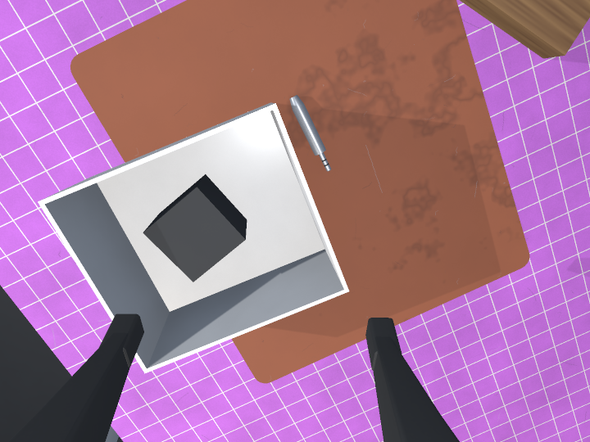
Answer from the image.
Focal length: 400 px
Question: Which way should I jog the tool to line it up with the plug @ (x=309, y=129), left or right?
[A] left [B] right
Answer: B

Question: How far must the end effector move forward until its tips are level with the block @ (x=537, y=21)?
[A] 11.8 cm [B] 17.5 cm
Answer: B

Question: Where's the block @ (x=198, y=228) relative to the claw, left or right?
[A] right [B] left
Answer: B

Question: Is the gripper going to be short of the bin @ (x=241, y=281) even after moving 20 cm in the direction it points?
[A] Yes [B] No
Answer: B

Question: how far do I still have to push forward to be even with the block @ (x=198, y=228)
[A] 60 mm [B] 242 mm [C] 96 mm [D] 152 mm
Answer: C

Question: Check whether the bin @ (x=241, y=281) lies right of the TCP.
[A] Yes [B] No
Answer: B

